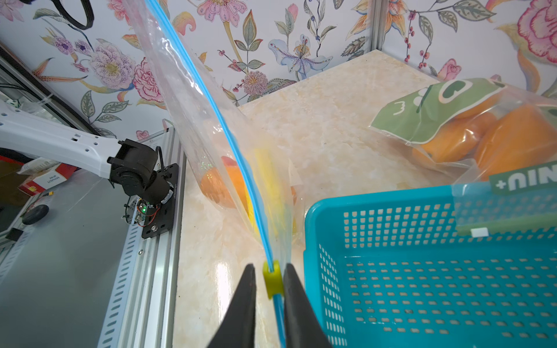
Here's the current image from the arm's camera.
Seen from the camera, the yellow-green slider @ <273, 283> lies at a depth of 85 millimeters.
